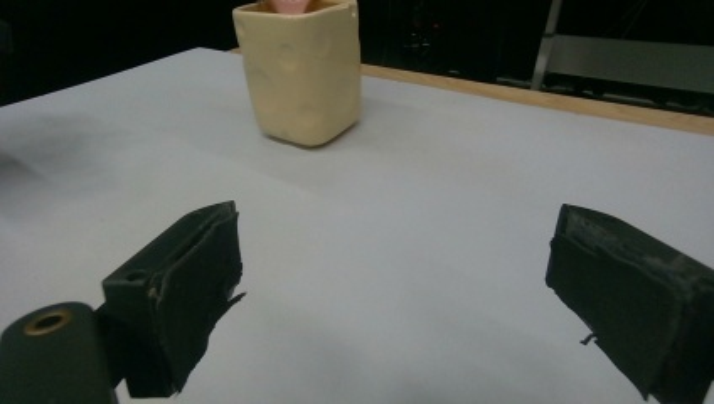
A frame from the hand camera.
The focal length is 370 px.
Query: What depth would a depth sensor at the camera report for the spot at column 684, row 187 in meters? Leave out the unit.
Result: 0.255
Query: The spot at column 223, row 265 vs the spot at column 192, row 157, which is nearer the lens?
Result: spot at column 223, row 265
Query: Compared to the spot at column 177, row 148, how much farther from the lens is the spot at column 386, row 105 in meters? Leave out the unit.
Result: 0.057
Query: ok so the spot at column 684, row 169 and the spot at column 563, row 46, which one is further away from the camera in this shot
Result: spot at column 563, row 46
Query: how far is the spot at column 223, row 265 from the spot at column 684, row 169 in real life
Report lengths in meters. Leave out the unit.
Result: 0.339
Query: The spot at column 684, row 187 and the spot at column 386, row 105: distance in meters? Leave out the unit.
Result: 0.263
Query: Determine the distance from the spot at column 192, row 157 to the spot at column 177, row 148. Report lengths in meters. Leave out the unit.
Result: 0.028
